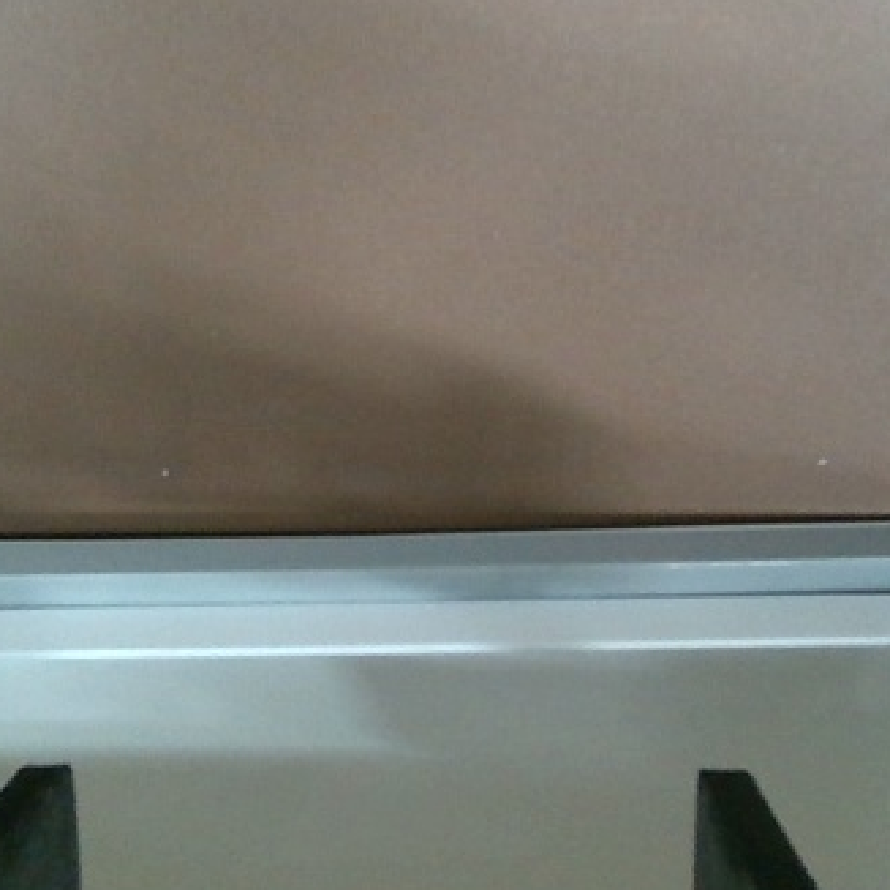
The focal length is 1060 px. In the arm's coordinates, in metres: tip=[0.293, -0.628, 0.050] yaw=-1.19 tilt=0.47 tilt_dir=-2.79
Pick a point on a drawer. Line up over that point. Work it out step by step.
Drawer: pixel (363, 668)
Where the gripper would land: (395, 688)
Gap right in the picture ≈ -0.005 m
Gap up in the picture ≈ 0.005 m
Picture right, in the arm's axes = (cos(yaw), sin(yaw)) = (cos(-1.19), sin(-1.19)) = (0.372, -0.928)
Picture up, in the arm's axes = (-sin(yaw), cos(yaw)) = (0.928, 0.372)
Move = gap right * picture right + gap up * picture up = -0.005 * (0.372, -0.928) + 0.005 * (0.928, 0.372) = (0.003, 0.007) m
New position = tip + move = (0.293, -0.628) + (0.003, 0.007) = (0.296, -0.621) m
Distance to move = sqrt(0.003^2 + 0.007^2) = 0.008 m
Lined up to begin with (within 0.02 m)? 0.008 < 0.02, so yes
